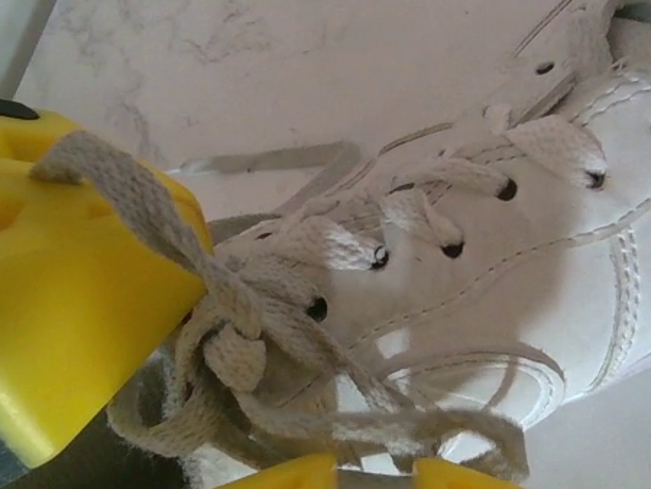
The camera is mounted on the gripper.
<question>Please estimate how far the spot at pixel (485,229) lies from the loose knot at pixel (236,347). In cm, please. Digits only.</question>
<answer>4.5</answer>
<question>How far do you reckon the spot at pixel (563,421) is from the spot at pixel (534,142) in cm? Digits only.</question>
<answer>9.4</answer>
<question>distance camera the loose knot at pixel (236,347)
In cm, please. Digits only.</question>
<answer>8.6</answer>
